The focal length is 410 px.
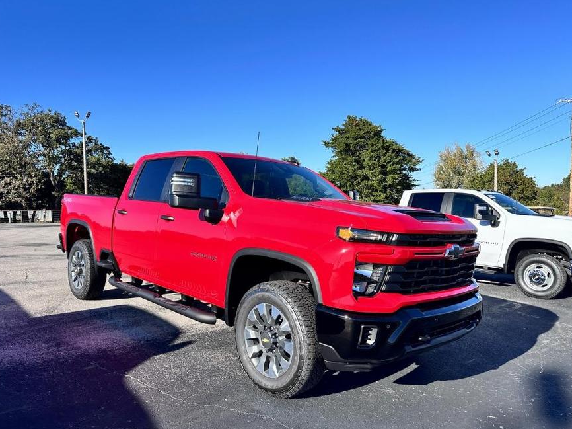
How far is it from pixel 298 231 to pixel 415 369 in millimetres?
1856

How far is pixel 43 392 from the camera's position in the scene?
305 centimetres

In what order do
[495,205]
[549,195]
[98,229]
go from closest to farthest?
1. [98,229]
2. [495,205]
3. [549,195]

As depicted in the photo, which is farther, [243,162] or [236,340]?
[243,162]

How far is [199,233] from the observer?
3.67 m

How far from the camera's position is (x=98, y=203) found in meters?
5.36

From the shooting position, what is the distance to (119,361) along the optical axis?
3.67 meters

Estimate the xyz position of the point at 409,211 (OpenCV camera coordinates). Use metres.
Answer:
(0.98, -0.03, 3.28)

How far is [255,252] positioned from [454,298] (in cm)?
159

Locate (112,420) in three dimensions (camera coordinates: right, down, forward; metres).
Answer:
(-1.14, 1.35, 2.69)

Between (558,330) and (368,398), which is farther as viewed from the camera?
(558,330)

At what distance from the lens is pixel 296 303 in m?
2.89

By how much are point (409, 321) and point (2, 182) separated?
4551cm

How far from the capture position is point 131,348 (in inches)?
157

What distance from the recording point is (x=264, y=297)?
308 cm

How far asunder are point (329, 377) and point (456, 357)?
1.43 meters

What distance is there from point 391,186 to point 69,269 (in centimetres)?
4454

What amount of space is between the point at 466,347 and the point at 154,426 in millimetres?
3241

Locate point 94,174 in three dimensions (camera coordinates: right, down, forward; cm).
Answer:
(-2020, -418, 4336)

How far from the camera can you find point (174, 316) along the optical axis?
5190 mm

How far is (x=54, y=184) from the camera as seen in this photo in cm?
4184

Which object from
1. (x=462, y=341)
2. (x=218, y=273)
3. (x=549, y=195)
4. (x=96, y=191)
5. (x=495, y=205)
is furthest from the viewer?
(x=549, y=195)

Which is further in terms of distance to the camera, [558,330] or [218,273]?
[558,330]
